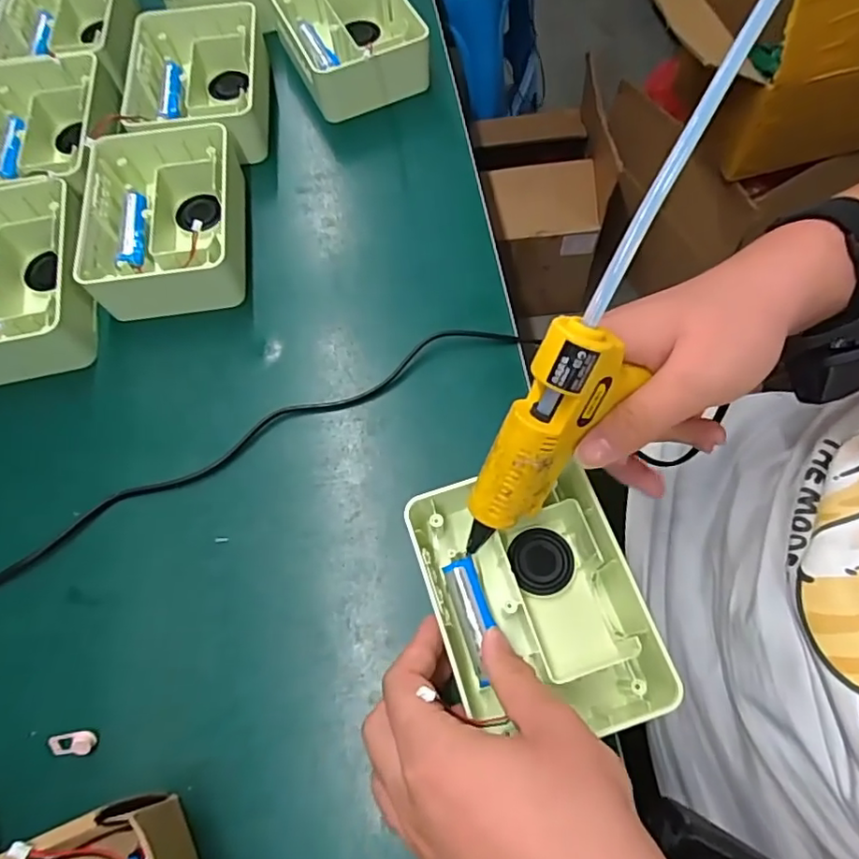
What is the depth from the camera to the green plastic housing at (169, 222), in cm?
44.5
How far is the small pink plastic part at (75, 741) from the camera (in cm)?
32.1
